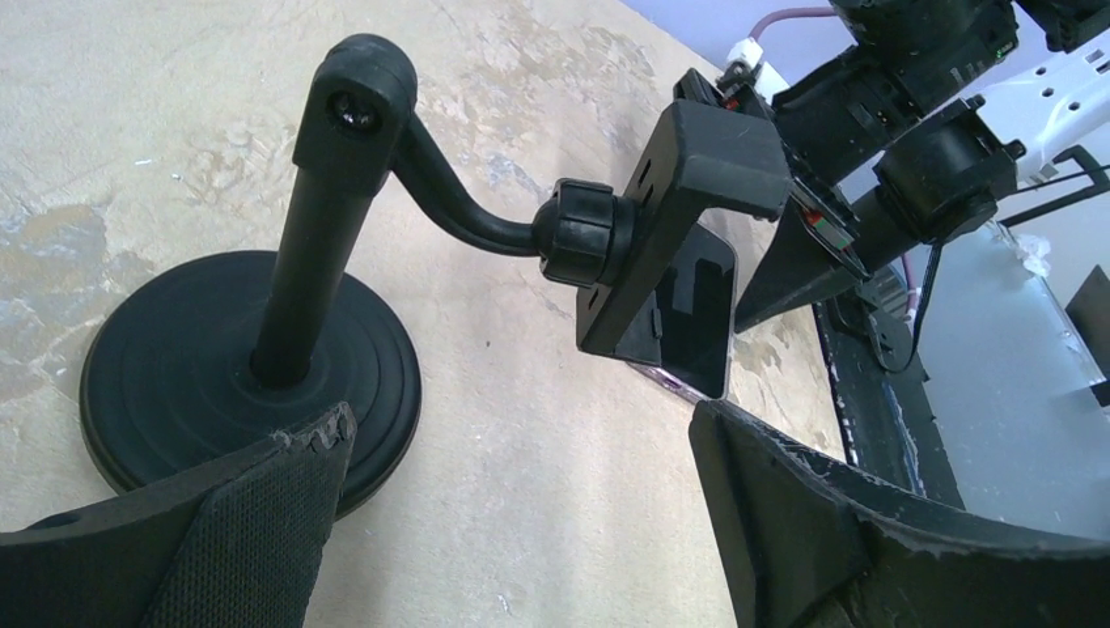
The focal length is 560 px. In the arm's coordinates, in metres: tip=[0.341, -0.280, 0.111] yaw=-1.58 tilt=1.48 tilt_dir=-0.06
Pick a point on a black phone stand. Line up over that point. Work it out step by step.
Black phone stand: pixel (326, 237)
Going straight down, the gripper lands at: (421, 518)
Offset right in the image ≈ -0.060 m
Offset up in the image ≈ 0.028 m
Image right, in the arm's axes = (cos(yaw), sin(yaw)) = (cos(-1.58), sin(-1.58)) = (-0.009, -1.000)
Image up, in the arm's axes = (-sin(yaw), cos(yaw)) = (1.000, -0.009)
Move = offset right · image right + offset up · image up = -0.060 · (-0.009, -1.000) + 0.028 · (1.000, -0.009) = (0.029, 0.060) m
New position = tip + move = (0.341, -0.280) + (0.029, 0.060) = (0.370, -0.220) m
Length of the move = √(0.029² + 0.060²) = 0.067 m
Lined up to begin with (within 0.02 m)? 0.067 ≥ 0.02, so no
